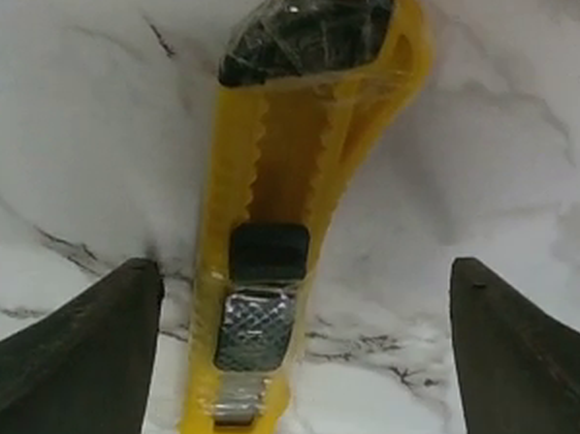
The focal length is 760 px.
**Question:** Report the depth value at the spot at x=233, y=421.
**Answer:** The spot at x=233, y=421 has a depth from the camera of 178 millimetres.

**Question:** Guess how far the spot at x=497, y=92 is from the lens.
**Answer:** The depth of the spot at x=497, y=92 is 133 millimetres.

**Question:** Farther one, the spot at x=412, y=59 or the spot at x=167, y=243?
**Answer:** Of the spot at x=412, y=59 and the spot at x=167, y=243, the more remote from the camera is the spot at x=167, y=243.

